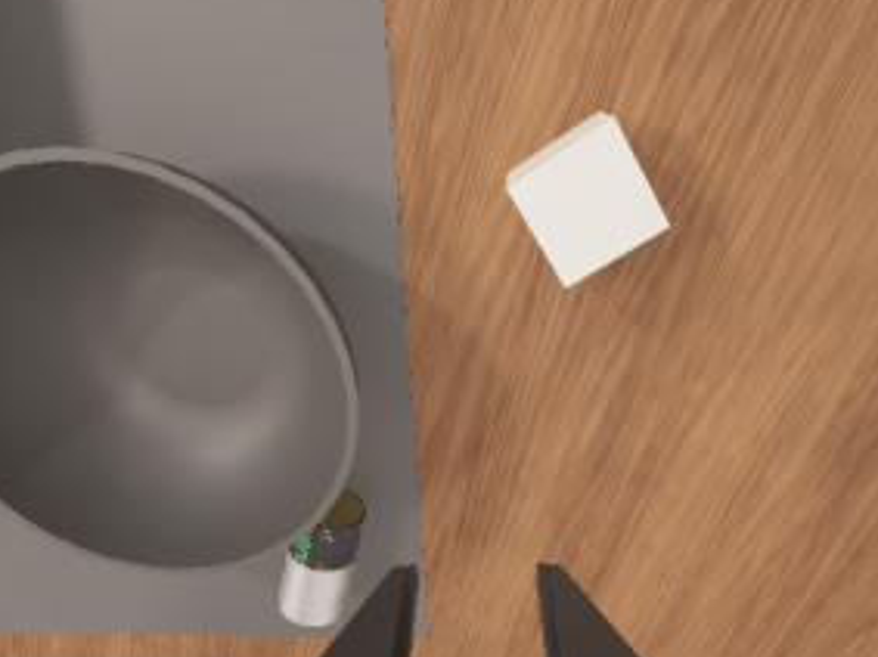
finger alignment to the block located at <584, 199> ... 3.0 centimeters right, 4.5 centimeters up
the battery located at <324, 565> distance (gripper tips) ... 15.0 centimeters
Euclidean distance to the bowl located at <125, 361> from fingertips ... 18.2 centimeters
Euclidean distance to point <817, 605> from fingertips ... 22.8 centimeters
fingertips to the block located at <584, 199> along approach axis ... 9.8 centimeters
